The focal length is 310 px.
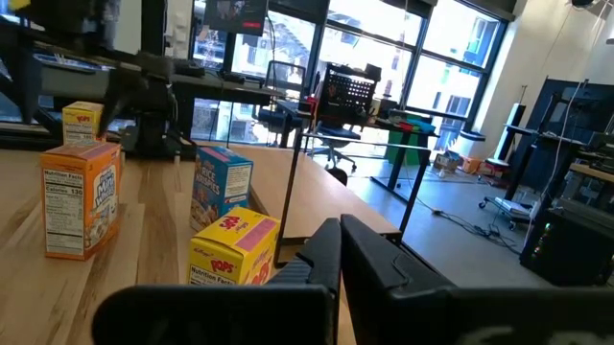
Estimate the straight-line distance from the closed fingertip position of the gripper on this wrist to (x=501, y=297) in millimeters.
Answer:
75

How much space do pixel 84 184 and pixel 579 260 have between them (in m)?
2.828

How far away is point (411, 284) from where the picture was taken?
0.059m

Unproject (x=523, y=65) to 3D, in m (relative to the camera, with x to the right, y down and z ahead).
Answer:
(3.028, -1.530, 4.419)

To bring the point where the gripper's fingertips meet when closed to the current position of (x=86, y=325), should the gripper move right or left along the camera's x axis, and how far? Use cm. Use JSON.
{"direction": "left", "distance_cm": 20.9}

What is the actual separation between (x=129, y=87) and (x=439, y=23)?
15.187 ft

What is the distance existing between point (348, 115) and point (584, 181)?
2012 mm

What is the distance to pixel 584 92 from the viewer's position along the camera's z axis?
321.1 cm

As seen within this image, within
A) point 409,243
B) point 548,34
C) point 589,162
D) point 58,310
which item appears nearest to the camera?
point 58,310

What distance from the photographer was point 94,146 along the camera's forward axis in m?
0.352

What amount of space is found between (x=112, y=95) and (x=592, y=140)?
3.671 m

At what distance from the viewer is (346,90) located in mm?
2493

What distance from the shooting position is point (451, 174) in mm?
4838

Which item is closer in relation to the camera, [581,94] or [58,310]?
[58,310]

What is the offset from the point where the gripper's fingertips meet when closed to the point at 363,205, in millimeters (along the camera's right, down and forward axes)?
(81, 41, 449)

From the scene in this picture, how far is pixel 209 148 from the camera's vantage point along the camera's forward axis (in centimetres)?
42.7

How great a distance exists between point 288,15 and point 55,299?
11.682ft

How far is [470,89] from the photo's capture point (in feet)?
15.257

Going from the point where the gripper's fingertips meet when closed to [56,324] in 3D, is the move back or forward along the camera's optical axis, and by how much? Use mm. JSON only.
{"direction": "forward", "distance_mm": 158}

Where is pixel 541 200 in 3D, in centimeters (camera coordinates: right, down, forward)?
(215.7, 26.8, 289.8)

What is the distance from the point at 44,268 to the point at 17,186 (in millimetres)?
229

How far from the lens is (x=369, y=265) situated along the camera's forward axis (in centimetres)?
7.0

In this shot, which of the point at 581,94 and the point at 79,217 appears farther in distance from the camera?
the point at 581,94

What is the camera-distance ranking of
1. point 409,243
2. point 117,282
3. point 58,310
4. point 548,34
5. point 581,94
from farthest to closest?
point 548,34
point 581,94
point 409,243
point 117,282
point 58,310

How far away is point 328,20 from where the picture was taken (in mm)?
3558

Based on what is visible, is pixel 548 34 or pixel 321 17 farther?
pixel 548 34

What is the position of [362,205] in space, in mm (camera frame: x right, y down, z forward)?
(90, 59, 557)
